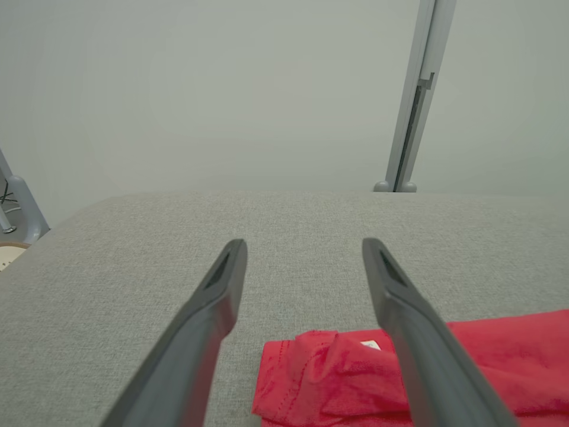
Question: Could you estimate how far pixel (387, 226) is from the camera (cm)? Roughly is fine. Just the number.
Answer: 33

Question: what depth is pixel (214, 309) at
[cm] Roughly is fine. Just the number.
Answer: 7

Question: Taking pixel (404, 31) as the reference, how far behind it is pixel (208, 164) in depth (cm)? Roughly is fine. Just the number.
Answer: 18

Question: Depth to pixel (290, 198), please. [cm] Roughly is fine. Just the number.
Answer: 42

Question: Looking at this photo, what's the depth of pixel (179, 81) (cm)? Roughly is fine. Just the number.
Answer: 66

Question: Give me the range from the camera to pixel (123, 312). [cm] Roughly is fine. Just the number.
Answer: 24

